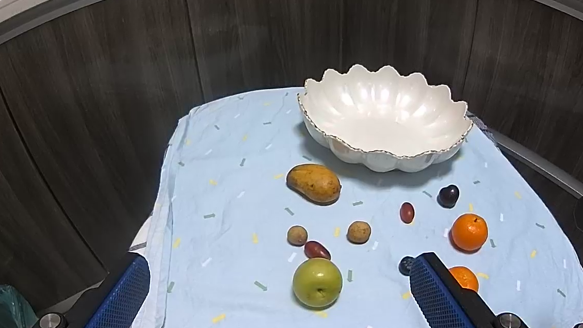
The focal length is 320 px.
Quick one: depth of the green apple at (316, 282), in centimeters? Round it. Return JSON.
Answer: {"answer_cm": 27}
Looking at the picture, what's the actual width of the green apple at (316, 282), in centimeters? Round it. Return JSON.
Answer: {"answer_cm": 5}
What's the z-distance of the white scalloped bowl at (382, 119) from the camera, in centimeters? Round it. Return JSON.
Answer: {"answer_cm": 55}
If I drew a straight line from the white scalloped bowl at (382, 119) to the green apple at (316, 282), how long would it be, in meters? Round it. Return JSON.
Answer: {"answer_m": 0.37}
